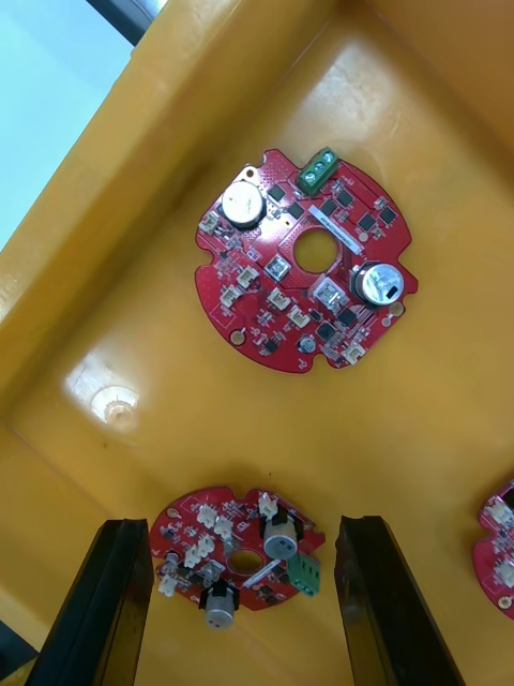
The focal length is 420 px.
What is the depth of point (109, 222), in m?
0.154
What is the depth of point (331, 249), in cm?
17.9
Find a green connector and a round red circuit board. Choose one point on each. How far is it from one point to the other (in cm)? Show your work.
Green connector: pixel (326, 163), depth ≈ 16.0 cm
Round red circuit board: pixel (493, 563), depth ≈ 19.4 cm
Difference in the image plane ≈ 19.2 cm
Depth difference = 19.4 − 16.0 = 3.4 cm
Total distance = √(difference in the image plane² + depth difference²) = √(19.2² + 3.4²) = 19.5 cm
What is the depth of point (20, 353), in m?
0.185
